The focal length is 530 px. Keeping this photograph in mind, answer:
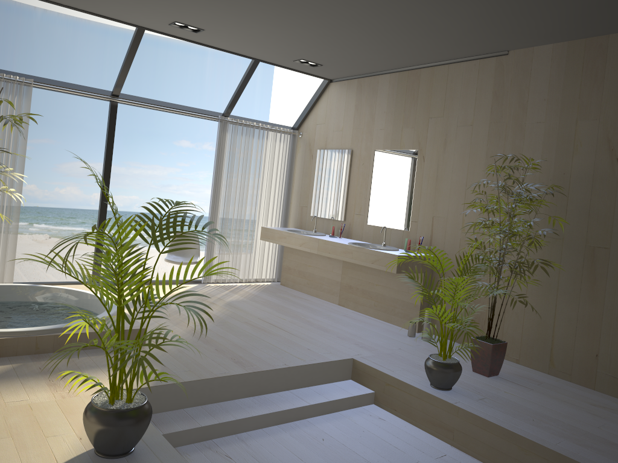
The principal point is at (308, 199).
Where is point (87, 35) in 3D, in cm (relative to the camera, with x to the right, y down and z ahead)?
(-632, -467, 1522)

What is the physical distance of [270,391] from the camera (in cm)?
377

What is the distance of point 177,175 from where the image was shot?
54.3 ft

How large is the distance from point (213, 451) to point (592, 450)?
2134 mm

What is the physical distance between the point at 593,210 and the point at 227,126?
4.18 metres

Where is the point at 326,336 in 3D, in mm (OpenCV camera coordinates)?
(160, 1236, 4806)

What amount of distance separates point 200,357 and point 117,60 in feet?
45.2

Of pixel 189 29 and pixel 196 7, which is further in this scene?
pixel 189 29

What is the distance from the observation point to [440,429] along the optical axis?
3534mm

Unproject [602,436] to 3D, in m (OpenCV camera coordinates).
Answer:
(1.76, 1.42, 3.20)

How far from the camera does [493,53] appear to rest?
500cm

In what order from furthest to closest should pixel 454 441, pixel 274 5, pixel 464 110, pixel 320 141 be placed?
pixel 320 141, pixel 464 110, pixel 274 5, pixel 454 441

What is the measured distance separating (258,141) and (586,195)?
3.98 m

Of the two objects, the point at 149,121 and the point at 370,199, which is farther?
the point at 149,121

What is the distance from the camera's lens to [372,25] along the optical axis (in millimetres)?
4581

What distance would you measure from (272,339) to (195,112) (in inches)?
124

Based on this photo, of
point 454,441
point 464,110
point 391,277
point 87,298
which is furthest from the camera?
point 391,277

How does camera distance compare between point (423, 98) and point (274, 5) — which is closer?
point (274, 5)

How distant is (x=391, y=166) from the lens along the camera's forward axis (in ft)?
19.5

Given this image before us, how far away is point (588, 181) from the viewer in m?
4.23

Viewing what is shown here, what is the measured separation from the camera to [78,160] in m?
15.3

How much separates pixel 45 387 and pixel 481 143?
4.04m

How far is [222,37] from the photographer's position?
17.8 feet
